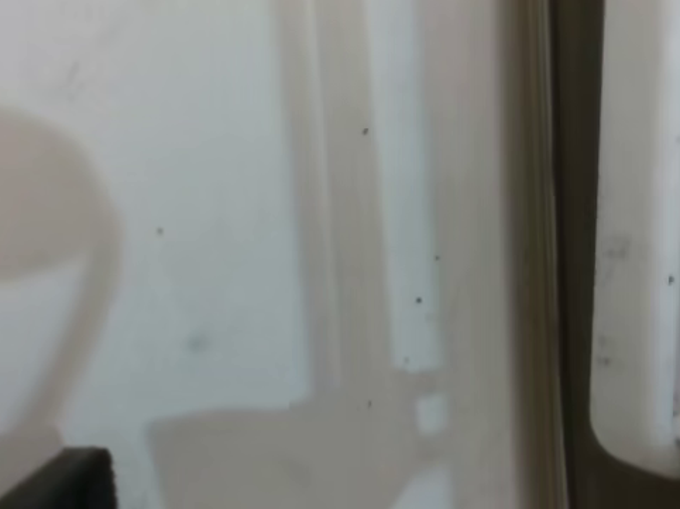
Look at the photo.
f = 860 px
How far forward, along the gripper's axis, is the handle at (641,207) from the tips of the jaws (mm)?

~10mm

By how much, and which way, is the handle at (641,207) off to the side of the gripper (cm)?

3.3cm right

